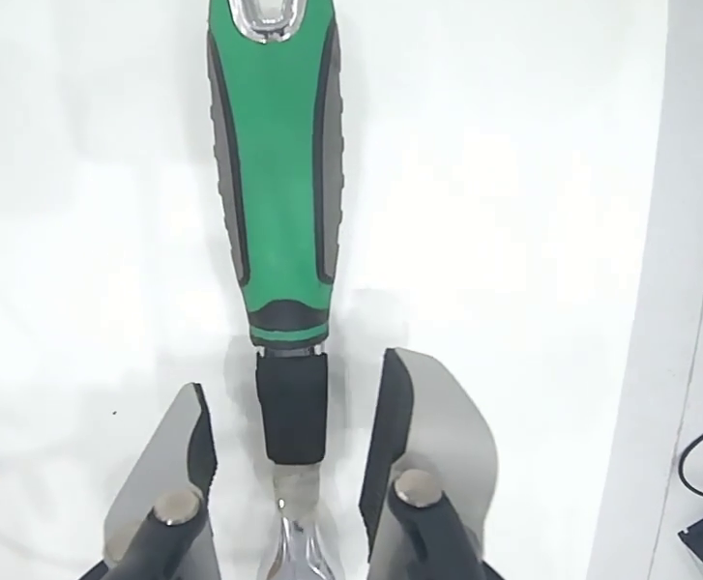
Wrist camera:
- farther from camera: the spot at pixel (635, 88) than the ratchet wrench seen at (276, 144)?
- Yes.
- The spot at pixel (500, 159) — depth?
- Approx. 129 millimetres.
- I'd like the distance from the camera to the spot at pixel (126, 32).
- Approx. 116 millimetres.
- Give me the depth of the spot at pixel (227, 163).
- Approx. 101 millimetres.
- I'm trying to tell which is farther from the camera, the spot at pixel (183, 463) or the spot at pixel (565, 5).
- The spot at pixel (565, 5).
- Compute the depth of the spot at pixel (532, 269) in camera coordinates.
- Approx. 137 millimetres.
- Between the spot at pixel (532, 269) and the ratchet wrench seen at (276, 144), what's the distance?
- Approx. 80 millimetres.
